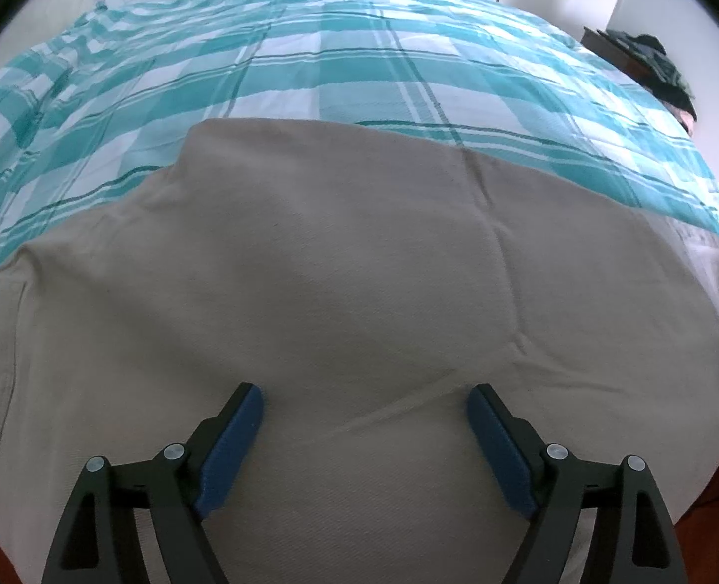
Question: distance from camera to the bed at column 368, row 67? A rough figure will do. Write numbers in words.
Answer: Twenty-four centimetres

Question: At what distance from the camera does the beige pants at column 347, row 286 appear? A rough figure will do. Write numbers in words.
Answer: Twelve centimetres

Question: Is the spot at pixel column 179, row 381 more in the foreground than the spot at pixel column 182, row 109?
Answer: Yes

